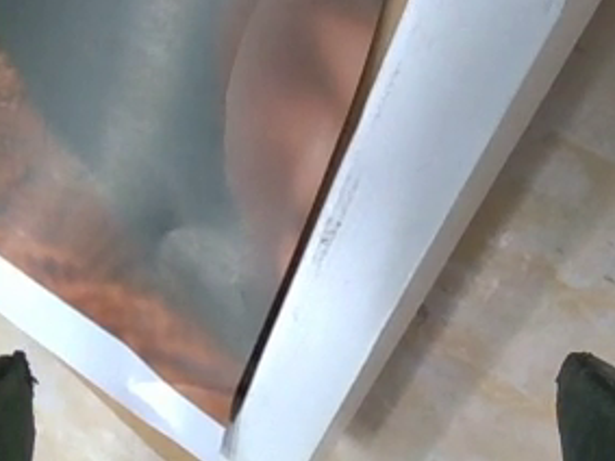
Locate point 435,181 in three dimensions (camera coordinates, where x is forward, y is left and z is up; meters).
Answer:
(0.146, -0.020, 0.008)

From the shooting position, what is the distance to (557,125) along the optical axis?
161 millimetres

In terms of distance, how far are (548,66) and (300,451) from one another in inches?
4.24

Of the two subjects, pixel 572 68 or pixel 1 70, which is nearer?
pixel 572 68

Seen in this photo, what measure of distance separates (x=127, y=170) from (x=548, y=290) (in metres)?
0.096

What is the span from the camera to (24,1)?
213 millimetres

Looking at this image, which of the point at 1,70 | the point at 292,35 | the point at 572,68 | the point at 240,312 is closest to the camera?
the point at 572,68

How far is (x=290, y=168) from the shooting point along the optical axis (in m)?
0.185

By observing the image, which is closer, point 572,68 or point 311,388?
point 572,68

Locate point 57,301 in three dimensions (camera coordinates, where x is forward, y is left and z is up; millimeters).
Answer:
(239, 63, -18)

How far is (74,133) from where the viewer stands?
218 mm

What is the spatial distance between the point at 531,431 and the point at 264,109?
9.0cm

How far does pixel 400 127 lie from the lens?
14.4cm

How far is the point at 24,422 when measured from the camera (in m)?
0.144

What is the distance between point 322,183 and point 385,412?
2.91 inches

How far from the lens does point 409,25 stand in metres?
0.136

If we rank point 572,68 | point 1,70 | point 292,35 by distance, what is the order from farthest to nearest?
point 1,70 → point 292,35 → point 572,68

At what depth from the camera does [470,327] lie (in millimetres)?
197

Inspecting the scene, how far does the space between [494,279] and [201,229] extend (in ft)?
0.208

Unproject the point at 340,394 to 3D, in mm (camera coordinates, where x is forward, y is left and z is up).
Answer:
(187, -7, -33)

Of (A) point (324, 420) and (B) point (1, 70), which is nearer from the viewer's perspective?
(A) point (324, 420)

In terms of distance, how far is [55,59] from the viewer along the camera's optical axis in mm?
214

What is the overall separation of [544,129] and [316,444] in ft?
0.275
